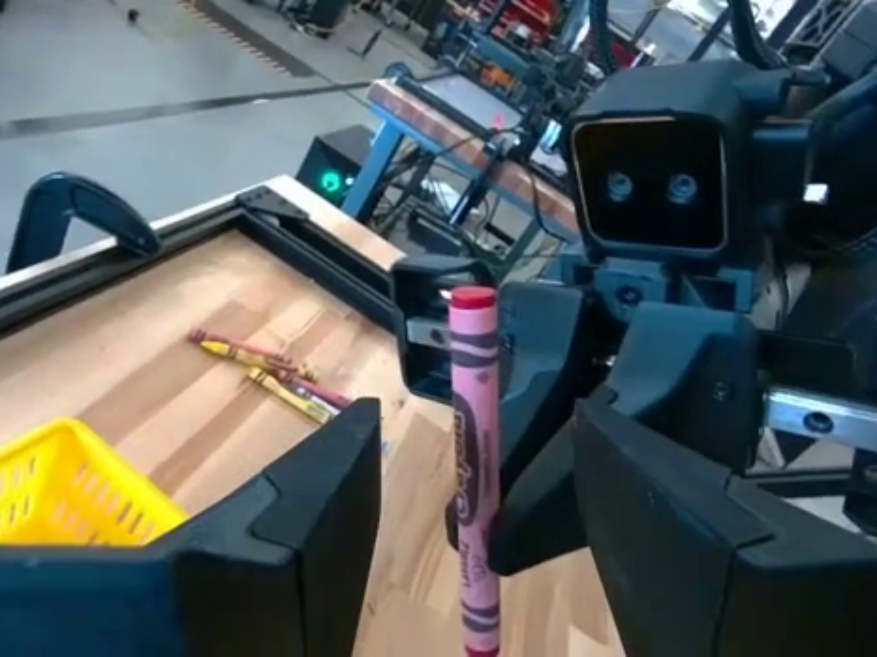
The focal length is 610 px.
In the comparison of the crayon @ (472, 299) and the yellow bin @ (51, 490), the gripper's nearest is the crayon.
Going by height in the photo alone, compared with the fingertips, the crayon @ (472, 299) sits higher.
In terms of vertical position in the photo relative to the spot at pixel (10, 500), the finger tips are further up.
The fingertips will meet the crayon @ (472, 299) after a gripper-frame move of 0.2 cm to the left, 2.3 cm up and 0.6 cm forward.
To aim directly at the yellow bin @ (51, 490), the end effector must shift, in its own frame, down.
